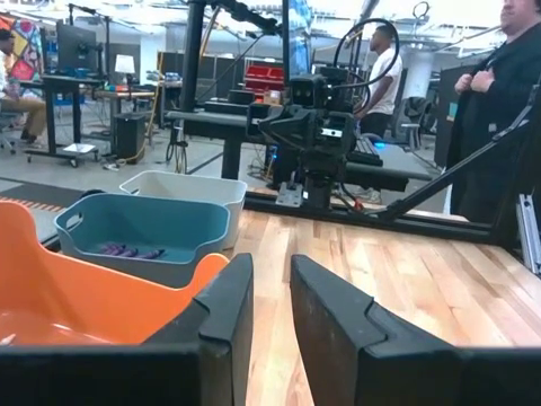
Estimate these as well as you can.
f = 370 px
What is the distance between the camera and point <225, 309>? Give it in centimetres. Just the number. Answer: 7.0
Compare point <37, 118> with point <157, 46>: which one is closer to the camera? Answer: point <37, 118>
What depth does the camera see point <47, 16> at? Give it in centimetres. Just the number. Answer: 472.0
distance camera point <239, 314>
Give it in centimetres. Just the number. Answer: 6.8
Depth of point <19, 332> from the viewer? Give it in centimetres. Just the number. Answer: 32.5
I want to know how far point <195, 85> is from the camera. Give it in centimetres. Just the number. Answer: 114.1
